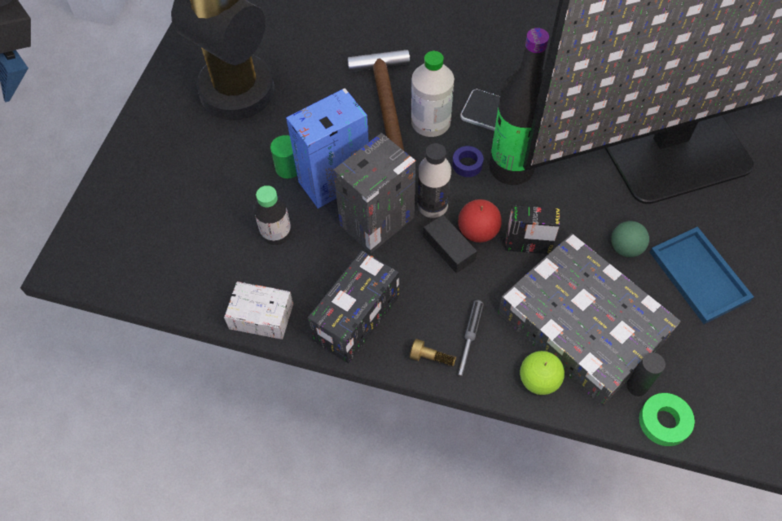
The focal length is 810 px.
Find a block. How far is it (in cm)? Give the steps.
Location: (450, 243)
Opposite edges: (430, 222), (468, 264)
Size in pixels = √((468 − 430)² + (264 − 222)²) = 57 px
Physical size ≈ 9.1 cm
Depth = focal length × physical size ÷ size in pixels = 810 × 9.1 ÷ 57 = 129.3 cm
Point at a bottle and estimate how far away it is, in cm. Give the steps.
Location: (433, 181)
Opposite edges: (419, 179), (450, 181)
Size in pixels = √((450 − 419)² + (181 − 179)²) = 31 px
Physical size ≈ 4.7 cm
Depth = focal length × physical size ÷ size in pixels = 810 × 4.7 ÷ 31 = 122.8 cm
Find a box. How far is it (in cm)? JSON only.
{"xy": [326, 142], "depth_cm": 120.2}
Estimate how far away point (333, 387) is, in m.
1.938
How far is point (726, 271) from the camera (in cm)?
125.2
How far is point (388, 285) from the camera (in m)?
1.168
